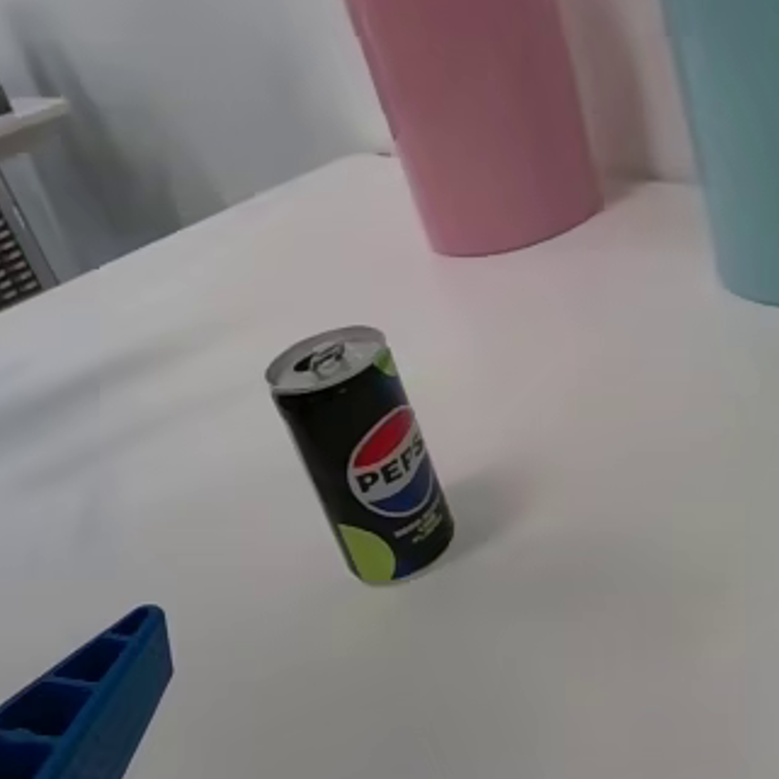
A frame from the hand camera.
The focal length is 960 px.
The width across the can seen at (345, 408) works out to 4.7 cm.
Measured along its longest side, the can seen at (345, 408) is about 11.2 cm.
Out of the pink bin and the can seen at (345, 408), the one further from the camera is the pink bin.
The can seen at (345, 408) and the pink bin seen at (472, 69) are 37.5 cm apart.
